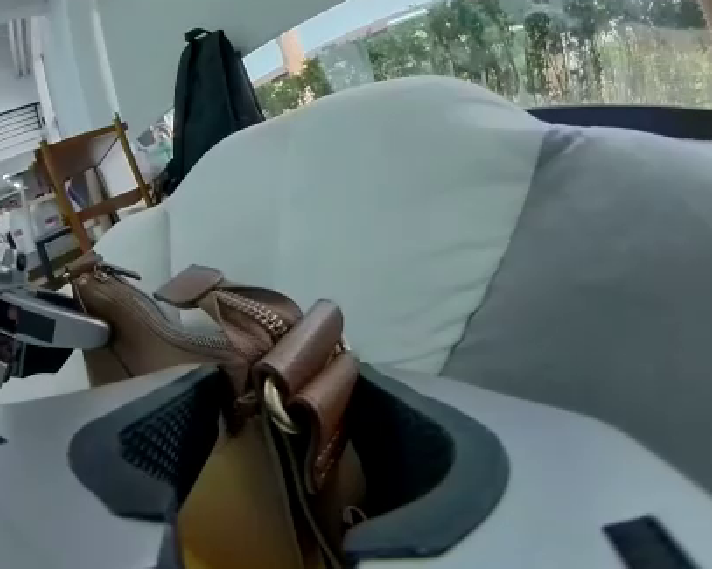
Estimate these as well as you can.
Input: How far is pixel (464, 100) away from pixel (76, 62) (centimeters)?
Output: 197.5 centimeters
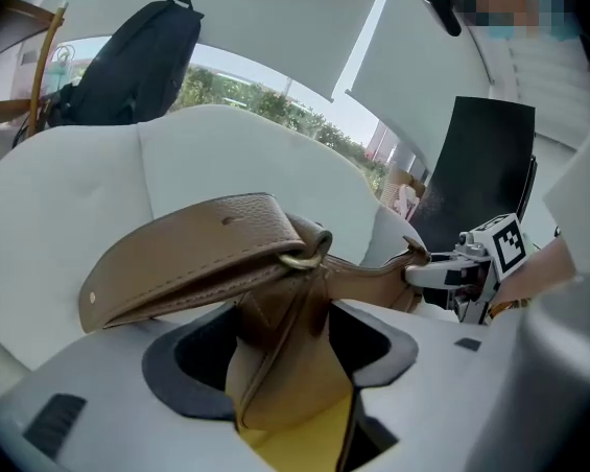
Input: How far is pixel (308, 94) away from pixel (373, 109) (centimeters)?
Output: 28.9 centimeters
